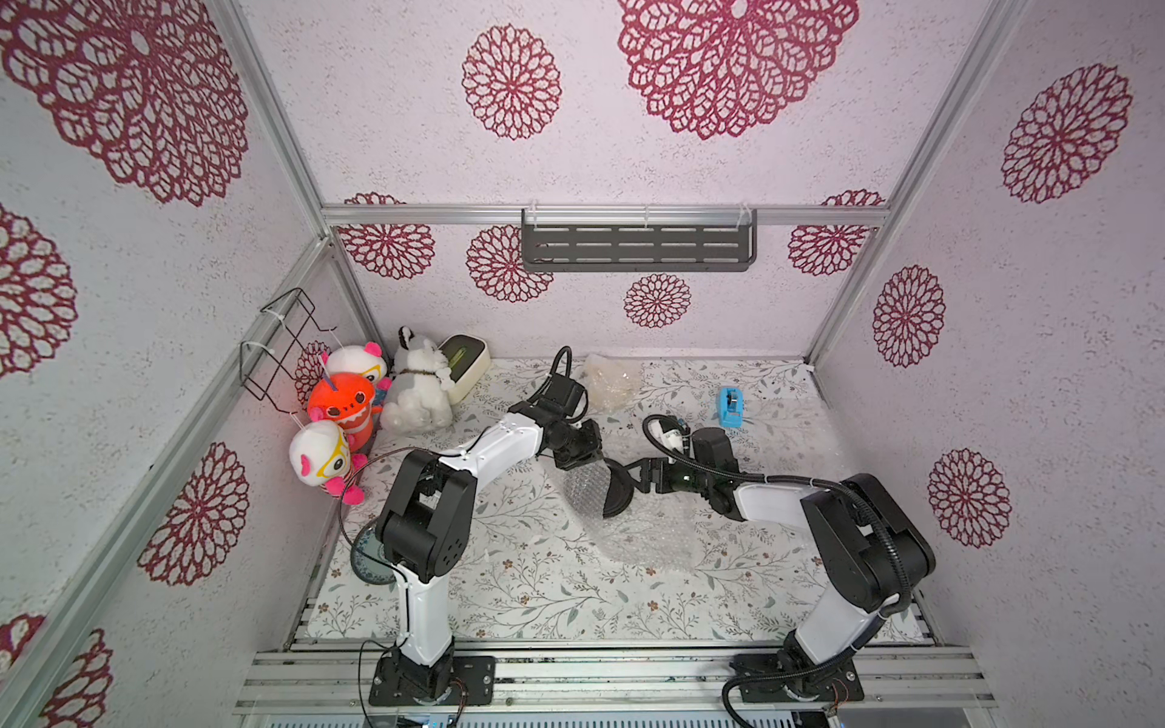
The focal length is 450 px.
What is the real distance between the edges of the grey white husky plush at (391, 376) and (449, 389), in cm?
13.2
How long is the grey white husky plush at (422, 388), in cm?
20.8
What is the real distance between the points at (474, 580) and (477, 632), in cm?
9.3
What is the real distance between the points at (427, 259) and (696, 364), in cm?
73.9
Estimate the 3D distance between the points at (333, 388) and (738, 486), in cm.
76.8
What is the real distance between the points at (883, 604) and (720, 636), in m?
0.375
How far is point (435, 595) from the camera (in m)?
0.585
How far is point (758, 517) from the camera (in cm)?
66.6
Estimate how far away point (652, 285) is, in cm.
111.5
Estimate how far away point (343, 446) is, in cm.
85.2
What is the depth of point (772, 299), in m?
1.147
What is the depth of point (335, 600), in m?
0.843
